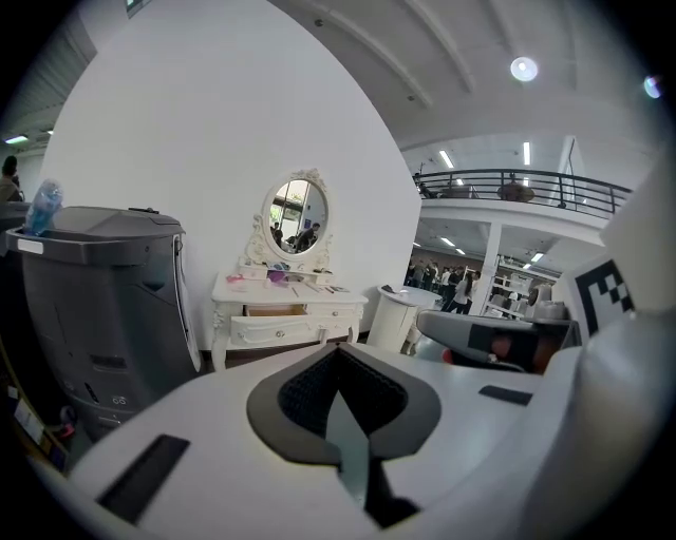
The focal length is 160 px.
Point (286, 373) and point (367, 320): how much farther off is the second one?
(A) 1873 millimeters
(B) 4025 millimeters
A
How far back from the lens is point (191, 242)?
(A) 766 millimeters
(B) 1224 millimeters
A
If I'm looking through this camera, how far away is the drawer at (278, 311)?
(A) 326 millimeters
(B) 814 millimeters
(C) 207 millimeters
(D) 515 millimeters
B
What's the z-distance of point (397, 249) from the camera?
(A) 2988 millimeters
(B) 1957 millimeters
B
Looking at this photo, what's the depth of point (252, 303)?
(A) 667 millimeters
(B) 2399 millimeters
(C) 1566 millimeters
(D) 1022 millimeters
A
